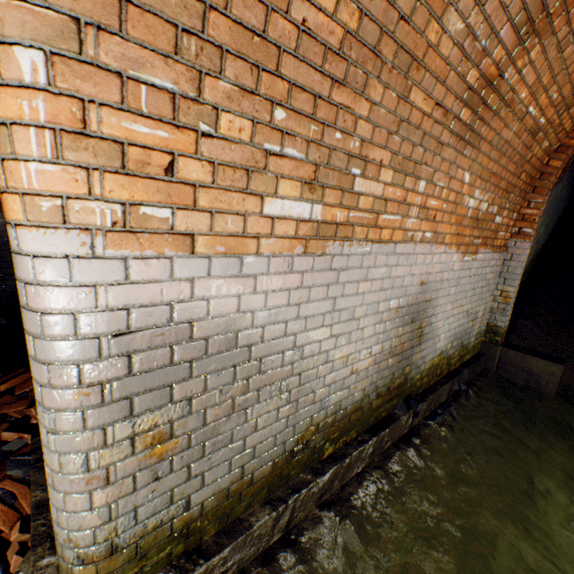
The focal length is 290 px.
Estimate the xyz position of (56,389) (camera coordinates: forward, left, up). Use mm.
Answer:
(1007, 810, -360)

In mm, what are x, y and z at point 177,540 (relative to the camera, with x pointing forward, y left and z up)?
(1445, 553, -1276)

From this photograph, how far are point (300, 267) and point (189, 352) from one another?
71 centimetres

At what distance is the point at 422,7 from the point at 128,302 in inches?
77.2

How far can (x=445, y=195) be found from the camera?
245 centimetres

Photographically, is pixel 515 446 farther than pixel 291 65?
Yes

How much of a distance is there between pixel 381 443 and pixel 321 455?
73 centimetres

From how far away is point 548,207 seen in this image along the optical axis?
556cm

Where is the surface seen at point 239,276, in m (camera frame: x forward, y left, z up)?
(1.33, 0.22, 0.05)

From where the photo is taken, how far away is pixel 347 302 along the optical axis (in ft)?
6.34

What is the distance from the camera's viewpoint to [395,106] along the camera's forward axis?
1.66 metres

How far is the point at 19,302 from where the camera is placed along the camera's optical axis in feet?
14.8

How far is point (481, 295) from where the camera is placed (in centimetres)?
393

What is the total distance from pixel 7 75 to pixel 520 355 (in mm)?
5512

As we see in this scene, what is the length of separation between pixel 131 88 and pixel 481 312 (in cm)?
470

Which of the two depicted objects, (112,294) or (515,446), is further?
(515,446)

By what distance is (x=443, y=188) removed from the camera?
94.0 inches

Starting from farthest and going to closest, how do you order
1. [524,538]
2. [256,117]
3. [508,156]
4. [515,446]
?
[515,446] > [508,156] > [524,538] > [256,117]

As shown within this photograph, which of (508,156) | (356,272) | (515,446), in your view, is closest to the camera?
(356,272)

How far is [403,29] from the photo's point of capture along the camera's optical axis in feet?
4.71

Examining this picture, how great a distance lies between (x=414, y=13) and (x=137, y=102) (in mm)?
1453

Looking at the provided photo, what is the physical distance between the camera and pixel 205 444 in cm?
143

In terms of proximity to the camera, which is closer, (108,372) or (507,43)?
(108,372)
